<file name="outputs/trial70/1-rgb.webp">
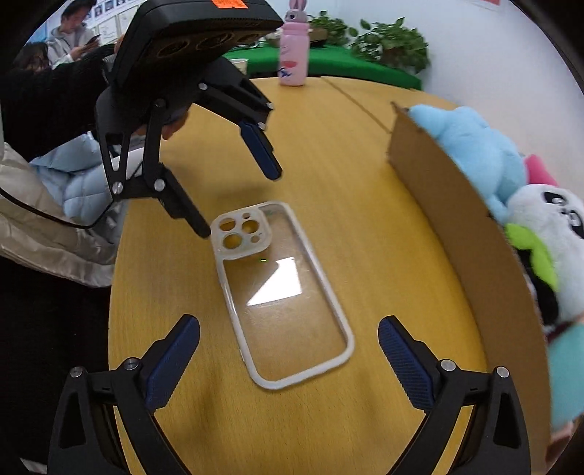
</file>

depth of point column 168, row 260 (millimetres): 184
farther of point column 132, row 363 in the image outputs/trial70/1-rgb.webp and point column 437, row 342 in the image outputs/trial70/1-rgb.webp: point column 437, row 342 in the image outputs/trial70/1-rgb.webp
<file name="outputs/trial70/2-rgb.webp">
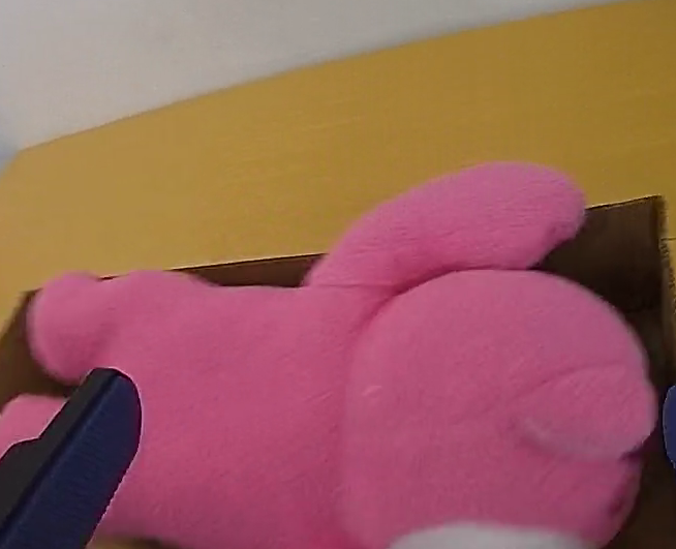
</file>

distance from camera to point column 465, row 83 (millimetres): 615
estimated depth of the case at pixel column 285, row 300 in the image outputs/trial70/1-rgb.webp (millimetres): 173
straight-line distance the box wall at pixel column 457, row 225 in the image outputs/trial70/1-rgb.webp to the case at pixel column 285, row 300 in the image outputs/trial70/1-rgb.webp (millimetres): 200
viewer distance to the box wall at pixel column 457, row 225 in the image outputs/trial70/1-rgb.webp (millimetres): 193
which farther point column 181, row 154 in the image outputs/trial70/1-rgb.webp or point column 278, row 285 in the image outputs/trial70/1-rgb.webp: point column 181, row 154 in the image outputs/trial70/1-rgb.webp
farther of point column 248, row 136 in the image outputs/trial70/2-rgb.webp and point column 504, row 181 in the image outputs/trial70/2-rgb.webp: point column 248, row 136 in the image outputs/trial70/2-rgb.webp
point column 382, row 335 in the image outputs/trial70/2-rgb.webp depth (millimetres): 261
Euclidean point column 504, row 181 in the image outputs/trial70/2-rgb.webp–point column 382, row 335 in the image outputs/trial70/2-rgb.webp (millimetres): 85
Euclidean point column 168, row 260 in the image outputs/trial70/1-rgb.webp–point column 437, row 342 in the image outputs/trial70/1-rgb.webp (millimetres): 247
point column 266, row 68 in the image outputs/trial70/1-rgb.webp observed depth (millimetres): 776
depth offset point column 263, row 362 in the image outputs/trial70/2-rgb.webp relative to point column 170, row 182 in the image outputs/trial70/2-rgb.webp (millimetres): -408
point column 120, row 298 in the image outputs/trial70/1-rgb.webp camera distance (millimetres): 158
